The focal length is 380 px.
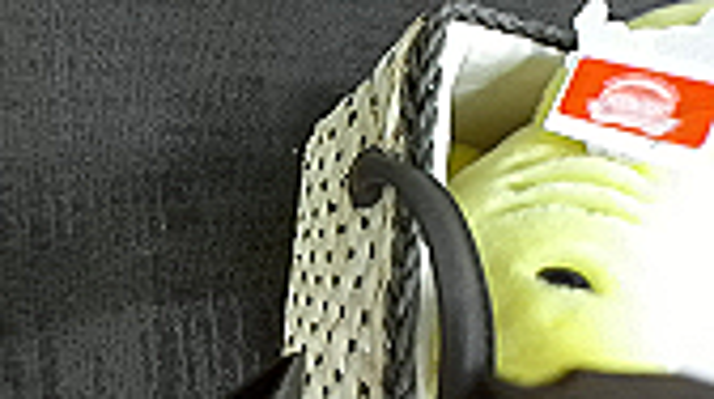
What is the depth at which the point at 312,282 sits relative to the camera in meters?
0.242

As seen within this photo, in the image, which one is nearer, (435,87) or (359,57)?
(435,87)

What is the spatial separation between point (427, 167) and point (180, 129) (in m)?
0.201

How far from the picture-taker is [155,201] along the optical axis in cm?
26.3

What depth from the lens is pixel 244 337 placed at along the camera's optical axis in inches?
10.82

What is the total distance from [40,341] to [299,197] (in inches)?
7.35

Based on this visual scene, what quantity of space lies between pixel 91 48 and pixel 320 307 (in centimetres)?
23.4

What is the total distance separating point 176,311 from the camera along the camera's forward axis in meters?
0.259

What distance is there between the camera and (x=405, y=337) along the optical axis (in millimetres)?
145

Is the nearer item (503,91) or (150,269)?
(503,91)

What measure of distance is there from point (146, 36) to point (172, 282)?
178mm

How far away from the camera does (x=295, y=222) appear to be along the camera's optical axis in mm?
300

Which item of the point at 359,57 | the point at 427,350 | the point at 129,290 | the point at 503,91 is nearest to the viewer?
the point at 427,350

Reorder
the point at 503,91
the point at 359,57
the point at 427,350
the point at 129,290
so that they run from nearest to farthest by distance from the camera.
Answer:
the point at 427,350 → the point at 503,91 → the point at 129,290 → the point at 359,57

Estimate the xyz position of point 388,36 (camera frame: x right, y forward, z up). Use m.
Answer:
(0.035, 0.358, 0.164)

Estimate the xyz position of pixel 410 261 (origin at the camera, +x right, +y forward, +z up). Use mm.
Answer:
(23, 150, -20)

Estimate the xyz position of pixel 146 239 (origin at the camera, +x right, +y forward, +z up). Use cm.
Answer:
(-13.9, 25.8, -2.0)

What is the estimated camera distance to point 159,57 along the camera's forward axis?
27.5 cm

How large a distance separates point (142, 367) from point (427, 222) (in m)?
0.228

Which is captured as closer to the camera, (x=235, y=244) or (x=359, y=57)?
(x=235, y=244)

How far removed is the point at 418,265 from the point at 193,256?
18.3 centimetres

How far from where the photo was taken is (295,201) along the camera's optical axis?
0.990 ft

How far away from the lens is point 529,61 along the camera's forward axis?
0.613 ft
